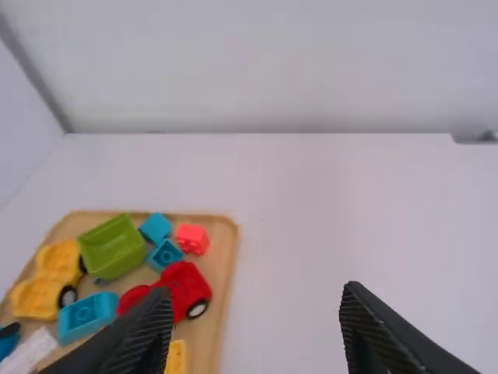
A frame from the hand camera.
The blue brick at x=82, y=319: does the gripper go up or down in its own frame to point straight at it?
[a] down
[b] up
a
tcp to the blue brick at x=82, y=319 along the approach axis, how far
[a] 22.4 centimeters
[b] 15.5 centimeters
b
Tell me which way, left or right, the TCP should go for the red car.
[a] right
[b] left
b
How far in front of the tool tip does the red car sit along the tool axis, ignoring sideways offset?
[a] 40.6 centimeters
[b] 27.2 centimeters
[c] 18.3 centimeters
c
